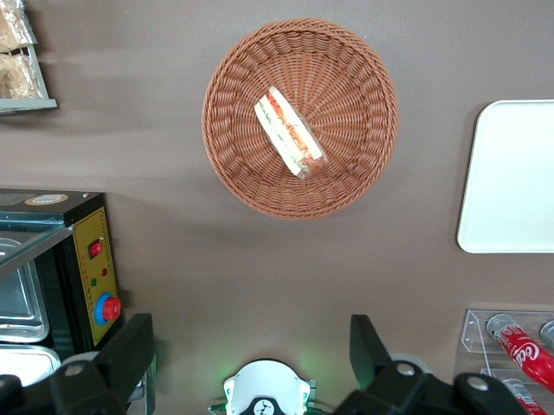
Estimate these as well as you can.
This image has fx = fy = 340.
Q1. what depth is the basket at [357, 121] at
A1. Roughly 537 mm

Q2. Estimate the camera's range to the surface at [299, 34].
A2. Roughly 469 mm

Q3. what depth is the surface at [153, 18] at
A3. Roughly 511 mm

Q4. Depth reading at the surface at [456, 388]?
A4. Roughly 96 mm

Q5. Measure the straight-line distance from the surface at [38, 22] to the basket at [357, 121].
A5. Roughly 519 mm

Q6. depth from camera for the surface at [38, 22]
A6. Roughly 519 mm

